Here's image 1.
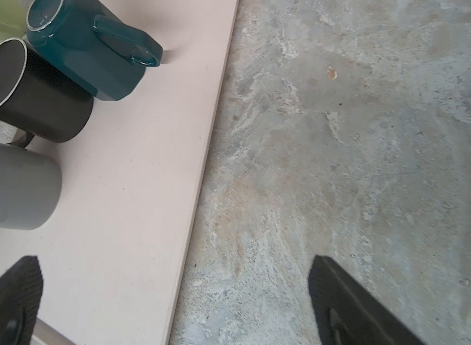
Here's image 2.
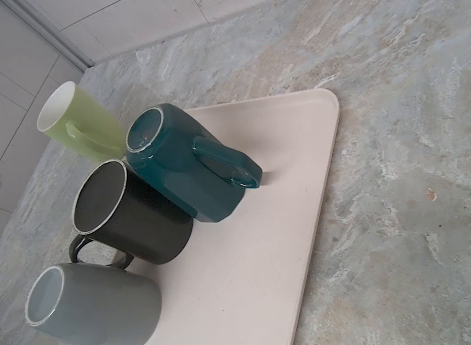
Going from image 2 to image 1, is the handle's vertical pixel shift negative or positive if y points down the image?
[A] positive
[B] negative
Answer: B
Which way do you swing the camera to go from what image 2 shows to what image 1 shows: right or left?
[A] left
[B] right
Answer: B
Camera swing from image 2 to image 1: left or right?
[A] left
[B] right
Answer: B
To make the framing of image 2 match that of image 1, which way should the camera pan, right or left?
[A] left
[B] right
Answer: B
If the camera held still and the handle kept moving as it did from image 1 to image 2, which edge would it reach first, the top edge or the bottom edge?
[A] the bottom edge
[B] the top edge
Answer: A
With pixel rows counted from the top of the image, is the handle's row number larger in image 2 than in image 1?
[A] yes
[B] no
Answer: A
